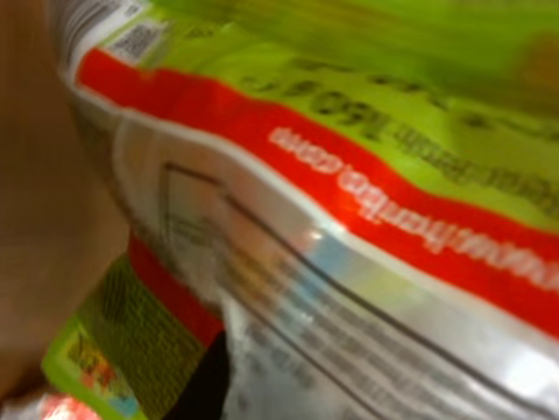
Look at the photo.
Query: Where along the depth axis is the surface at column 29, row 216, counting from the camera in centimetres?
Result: approximately 17.6 centimeters
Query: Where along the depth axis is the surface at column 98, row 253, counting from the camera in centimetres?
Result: approximately 25.3 centimeters
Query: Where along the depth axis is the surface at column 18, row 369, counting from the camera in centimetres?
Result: approximately 18.8 centimeters
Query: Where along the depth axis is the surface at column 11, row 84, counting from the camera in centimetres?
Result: approximately 14.8 centimeters
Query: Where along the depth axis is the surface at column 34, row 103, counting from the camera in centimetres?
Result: approximately 16.3 centimeters
